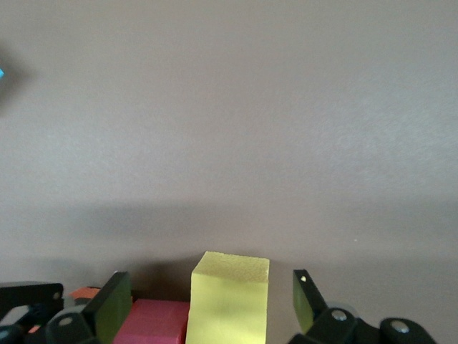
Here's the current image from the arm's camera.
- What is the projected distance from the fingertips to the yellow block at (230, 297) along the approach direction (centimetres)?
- 2.9 centimetres
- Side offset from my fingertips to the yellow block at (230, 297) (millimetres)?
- 11 millimetres to the right
